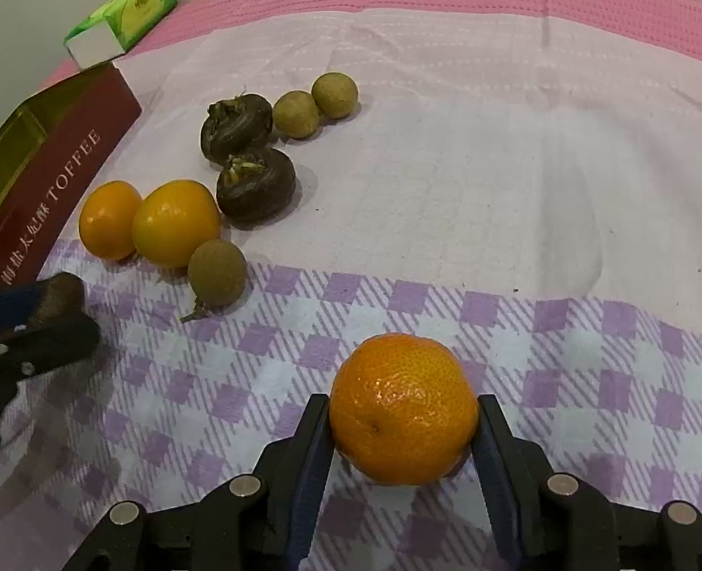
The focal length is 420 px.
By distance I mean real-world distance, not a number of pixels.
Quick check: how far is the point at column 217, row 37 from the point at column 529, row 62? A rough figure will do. 11 inches
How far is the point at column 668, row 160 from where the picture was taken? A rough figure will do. 6 inches.
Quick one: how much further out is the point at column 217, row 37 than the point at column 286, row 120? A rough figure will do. The point at column 217, row 37 is farther by 5 inches.
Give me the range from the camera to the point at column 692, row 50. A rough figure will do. The point at column 692, row 50 sits about 8 inches away.
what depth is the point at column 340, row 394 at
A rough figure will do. Approximately 4 inches.
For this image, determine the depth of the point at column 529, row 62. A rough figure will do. Maybe 8 inches.
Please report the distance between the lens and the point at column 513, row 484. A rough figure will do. Maybe 3 inches.
